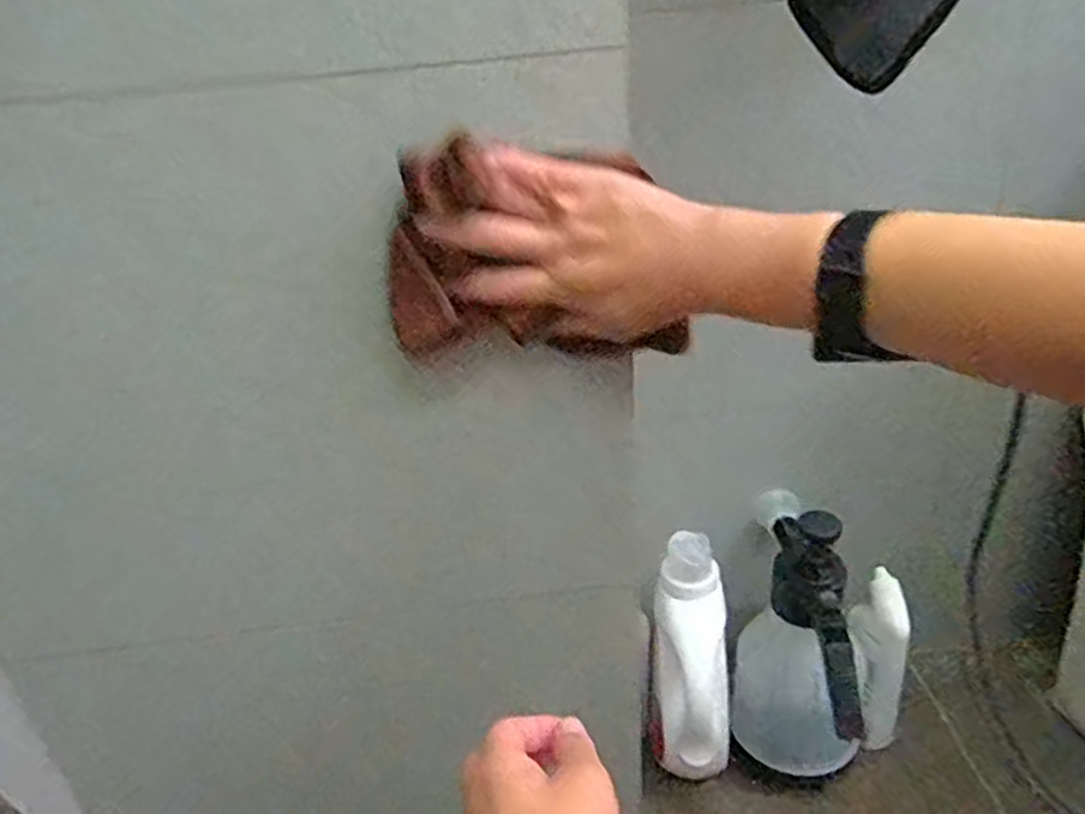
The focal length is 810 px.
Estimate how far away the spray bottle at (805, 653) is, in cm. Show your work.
Edge pixels: (795, 499), (793, 777)
Actual size ≈ 28.7 cm
Size in pixels = sqrt((795 - 793)^2 + (777 - 499)^2) = 278 px
Depth = focal length * actual size / size in pixels = 810 * 28.7 / 278 = 83.6 cm
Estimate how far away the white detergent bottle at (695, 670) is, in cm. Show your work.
Edge pixels: (685, 531), (692, 780)
Actual size ≈ 26.9 cm
Size in pixels = sqrt((692 - 685)^2 + (780 - 531)^2) = 249 px
Depth = focal length * actual size / size in pixels = 810 * 26.9 / 249 = 87.5 cm
